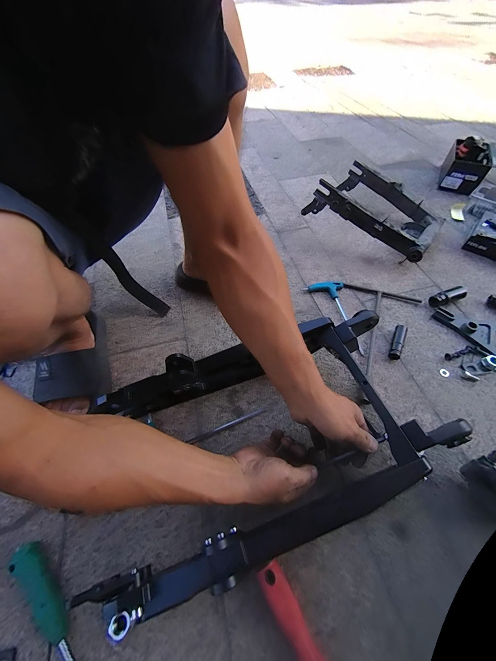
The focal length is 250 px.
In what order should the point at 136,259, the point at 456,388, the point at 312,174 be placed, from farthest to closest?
the point at 312,174 > the point at 136,259 > the point at 456,388

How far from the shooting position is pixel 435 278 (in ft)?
1.989

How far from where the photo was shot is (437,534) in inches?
13.37

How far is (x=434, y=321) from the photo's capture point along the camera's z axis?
0.537 meters

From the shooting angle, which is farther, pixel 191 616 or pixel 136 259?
pixel 136 259

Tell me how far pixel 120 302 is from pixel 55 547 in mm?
437

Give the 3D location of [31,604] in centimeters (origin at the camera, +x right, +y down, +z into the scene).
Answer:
(-26.1, 33.1, 30.5)

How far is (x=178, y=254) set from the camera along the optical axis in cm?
67.6

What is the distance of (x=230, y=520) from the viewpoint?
35.4 cm

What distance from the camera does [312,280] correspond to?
614 mm

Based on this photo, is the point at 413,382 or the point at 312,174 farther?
the point at 312,174

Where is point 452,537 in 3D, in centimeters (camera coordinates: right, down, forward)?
(27.2, 27.5, 33.6)

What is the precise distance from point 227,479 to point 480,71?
112.68 inches

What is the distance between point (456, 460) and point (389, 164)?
0.992 meters

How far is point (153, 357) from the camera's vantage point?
50.5 cm

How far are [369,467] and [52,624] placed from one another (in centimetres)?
44.9

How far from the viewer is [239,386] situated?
1.534ft

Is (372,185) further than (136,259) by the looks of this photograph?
Yes

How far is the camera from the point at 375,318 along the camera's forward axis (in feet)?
1.346

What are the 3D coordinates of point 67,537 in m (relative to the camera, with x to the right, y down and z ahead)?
(-0.251, 0.288, 0.351)

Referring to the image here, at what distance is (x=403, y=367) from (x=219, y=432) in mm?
363

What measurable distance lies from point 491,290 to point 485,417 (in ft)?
1.081

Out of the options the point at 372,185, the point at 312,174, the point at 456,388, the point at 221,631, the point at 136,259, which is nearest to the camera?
the point at 221,631
